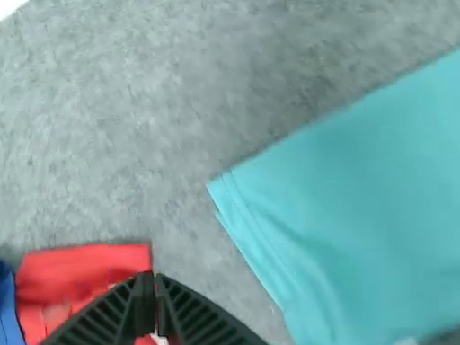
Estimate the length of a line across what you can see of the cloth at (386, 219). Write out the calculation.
Physical size ≈ 14.8 cm
Endpoints: (333, 114), (443, 330)
Apparent size = √((443 − 333)² + (330 − 114)²) = 242 px
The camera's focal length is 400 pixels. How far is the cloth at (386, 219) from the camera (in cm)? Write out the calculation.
Distance = focal length × physical size ÷ apparent size = 400 × 14.8 ÷ 242 = 24.5 cm
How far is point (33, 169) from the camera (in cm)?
32.4
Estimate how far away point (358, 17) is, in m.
0.265
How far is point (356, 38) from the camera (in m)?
0.264
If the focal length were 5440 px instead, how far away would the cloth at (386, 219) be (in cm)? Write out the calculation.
Distance = focal length × physical size ÷ apparent size = 5440 × 14.8 ÷ 242 = 332.7 cm
